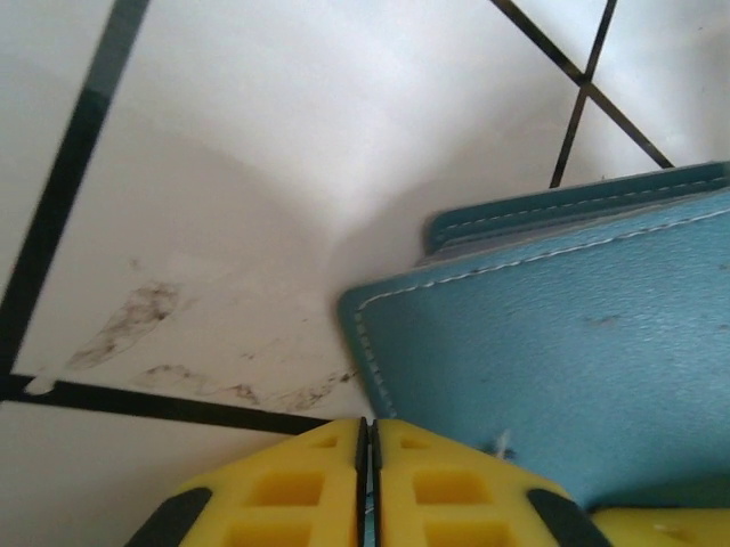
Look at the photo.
Estimate the distance from the camera to pixel (100,90). Measure in centimeters. 6.3 centimetres.
Of pixel (589,381) and pixel (42,445), which one is farther from the camera? Pixel (589,381).
ok so pixel (145,18) and pixel (581,212), which one is further away from the camera in this shot Pixel (581,212).
Estimate how far from the lens pixel (413,442) is. Measure in centimeters. 7.9 centimetres.
